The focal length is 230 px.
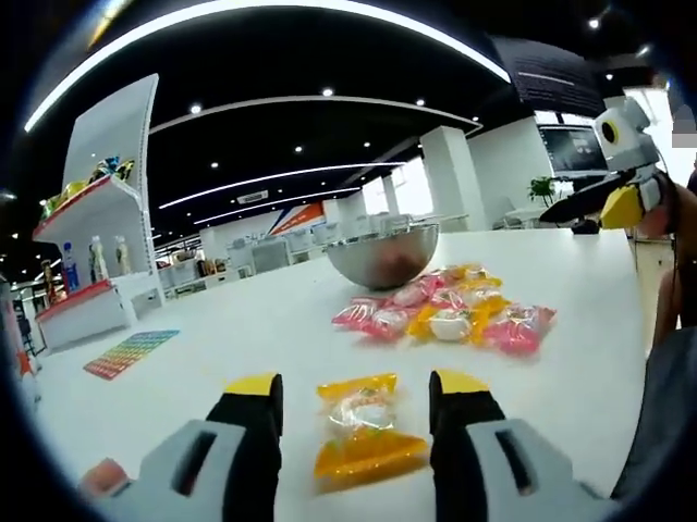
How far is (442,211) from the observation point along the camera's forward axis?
431.0 centimetres

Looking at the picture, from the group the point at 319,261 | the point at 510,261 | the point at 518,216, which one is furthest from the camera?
the point at 518,216

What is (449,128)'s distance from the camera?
3740mm

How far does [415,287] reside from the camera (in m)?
0.271

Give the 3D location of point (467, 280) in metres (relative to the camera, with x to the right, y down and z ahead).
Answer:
(0.154, 0.020, 0.293)

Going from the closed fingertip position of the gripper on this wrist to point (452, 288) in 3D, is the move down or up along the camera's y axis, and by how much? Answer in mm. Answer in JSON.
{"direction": "up", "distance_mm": 23}

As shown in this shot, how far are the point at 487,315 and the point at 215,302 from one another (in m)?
0.659

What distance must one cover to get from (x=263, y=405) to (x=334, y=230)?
258.5cm

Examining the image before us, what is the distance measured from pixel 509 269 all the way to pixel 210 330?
51.5 centimetres

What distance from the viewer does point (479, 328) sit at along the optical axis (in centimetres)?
16.4

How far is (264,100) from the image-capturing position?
6.923 ft

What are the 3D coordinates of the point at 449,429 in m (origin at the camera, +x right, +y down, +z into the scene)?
(0.031, 0.055, 0.059)

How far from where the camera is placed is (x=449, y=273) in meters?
0.333

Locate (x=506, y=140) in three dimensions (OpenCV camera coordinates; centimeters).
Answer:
(320.3, -265.6, 358.0)

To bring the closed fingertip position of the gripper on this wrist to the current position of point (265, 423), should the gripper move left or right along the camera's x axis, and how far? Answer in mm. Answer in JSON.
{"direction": "left", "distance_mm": 30}

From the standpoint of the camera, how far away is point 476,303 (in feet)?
0.682

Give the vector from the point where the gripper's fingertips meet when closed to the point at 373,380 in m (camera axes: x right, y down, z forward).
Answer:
(0.013, 0.022, 0.009)

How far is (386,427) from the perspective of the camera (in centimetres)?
9.0

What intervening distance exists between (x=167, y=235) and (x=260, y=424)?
7205 mm

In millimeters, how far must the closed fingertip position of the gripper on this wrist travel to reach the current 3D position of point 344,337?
115

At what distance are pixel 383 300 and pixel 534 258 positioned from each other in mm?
302

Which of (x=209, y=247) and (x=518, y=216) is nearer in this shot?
(x=518, y=216)

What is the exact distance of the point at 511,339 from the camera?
0.136 meters

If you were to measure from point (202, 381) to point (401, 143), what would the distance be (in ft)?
18.308

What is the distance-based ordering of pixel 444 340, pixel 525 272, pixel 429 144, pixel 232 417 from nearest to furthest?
pixel 232 417, pixel 444 340, pixel 525 272, pixel 429 144

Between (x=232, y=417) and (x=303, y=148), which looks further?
(x=303, y=148)

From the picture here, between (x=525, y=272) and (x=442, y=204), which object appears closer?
(x=525, y=272)
